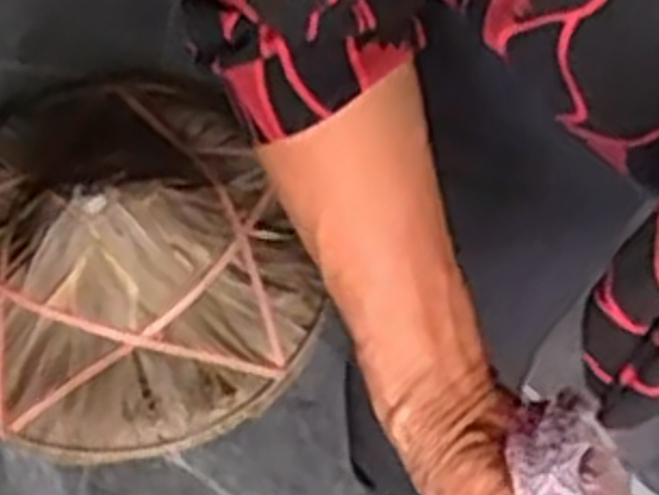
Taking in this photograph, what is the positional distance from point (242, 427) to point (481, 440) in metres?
0.76

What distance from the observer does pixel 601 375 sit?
39.2 cm

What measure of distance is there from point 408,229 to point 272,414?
777 mm

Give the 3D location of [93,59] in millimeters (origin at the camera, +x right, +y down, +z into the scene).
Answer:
(-250, -199, 1472)

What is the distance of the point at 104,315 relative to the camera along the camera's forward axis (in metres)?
1.27

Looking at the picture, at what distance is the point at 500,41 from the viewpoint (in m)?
0.40

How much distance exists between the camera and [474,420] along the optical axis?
0.55 meters

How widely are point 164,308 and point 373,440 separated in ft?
0.74

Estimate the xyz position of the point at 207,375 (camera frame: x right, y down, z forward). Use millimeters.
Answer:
(-114, 120, 1295)

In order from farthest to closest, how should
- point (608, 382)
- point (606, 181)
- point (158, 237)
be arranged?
1. point (158, 237)
2. point (606, 181)
3. point (608, 382)

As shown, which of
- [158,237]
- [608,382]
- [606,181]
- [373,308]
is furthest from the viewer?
[158,237]

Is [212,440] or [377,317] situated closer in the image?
[377,317]

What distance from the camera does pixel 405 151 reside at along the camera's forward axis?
0.53 m

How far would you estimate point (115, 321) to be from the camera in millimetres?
1271

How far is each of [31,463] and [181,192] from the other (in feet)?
0.94

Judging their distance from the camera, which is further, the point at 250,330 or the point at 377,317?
the point at 250,330

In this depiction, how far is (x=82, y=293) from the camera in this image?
4.107ft

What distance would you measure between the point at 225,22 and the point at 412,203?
0.10 m

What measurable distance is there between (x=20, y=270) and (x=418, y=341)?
800 mm

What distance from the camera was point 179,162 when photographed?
1363mm

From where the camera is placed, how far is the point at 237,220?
4.372ft

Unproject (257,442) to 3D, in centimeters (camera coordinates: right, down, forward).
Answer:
(-6.7, 18.0, 128.1)

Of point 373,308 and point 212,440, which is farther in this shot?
point 212,440
